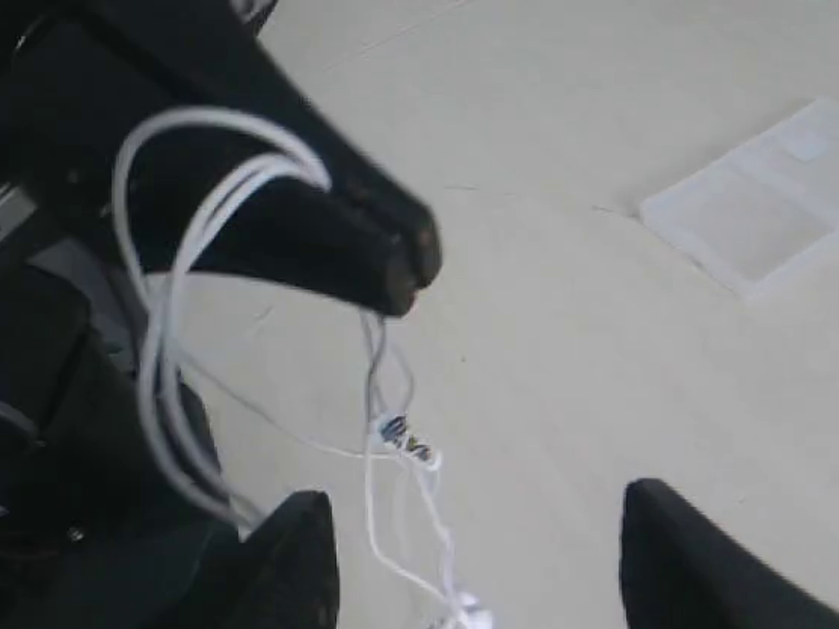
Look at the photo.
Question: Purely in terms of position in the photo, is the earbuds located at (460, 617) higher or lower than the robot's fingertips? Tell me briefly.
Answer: In the photo, the earbuds located at (460, 617) appears lower than the robot's fingertips.

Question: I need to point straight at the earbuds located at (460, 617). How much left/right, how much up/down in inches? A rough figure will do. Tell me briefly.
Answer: Shift it 0 inches to the left and 9 inches down.

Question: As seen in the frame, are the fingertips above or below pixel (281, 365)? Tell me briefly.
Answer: The fingertips appear below pixel (281, 365) in the frame.

